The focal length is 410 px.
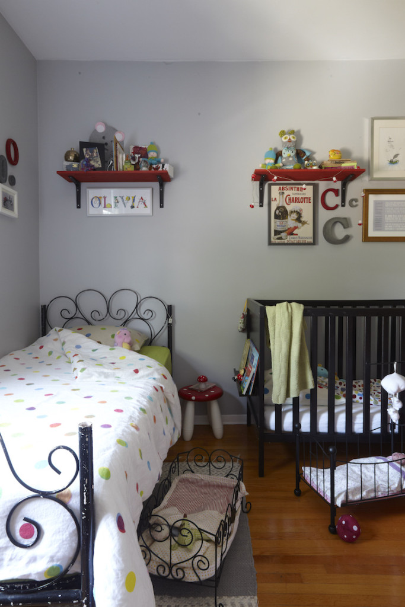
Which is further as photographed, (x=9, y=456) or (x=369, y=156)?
(x=369, y=156)

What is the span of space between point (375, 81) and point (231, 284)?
1.68m

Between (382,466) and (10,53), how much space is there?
2.97 meters

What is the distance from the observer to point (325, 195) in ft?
9.10

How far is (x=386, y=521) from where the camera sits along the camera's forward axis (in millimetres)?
1684

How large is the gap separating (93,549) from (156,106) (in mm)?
2649

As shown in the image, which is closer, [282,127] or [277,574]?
[277,574]

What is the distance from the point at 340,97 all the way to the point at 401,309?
5.30 feet

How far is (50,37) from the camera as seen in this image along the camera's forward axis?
97.3 inches

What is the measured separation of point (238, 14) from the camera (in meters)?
2.24

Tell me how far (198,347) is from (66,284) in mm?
1014

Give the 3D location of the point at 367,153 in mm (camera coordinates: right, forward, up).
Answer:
(1120, 2766, 1021)

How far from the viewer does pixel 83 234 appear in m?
2.80

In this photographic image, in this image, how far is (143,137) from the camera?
9.05ft

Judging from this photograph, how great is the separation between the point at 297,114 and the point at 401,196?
35.5 inches

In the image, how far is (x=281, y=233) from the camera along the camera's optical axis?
109 inches

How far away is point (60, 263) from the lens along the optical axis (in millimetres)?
2809

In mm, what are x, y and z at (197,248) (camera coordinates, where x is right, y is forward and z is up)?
(-37, 2807, 382)

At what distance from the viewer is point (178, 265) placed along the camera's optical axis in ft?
9.23

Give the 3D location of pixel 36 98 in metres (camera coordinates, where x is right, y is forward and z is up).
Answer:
(-1.12, 2.73, 1.38)

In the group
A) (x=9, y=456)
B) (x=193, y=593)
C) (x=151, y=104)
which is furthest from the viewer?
(x=151, y=104)

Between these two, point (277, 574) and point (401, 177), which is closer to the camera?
point (277, 574)

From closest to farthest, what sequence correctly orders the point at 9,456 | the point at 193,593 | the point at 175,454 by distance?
the point at 9,456 → the point at 193,593 → the point at 175,454
